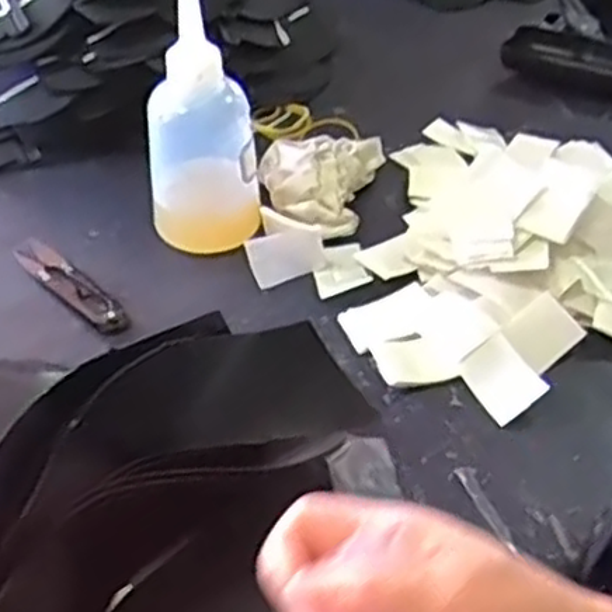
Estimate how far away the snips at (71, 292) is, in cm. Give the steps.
Opposite edges: (20, 244), (124, 329)
Real span ≈ 7.7 cm
Apparent span = sqrt((124 - 20)^2 + (329 - 244)^2) = 134 px
Focal length ≈ 900 px
Distance from the camera = focal length * real span / apparent span = 900 * 7.7 / 134 = 51.7 cm
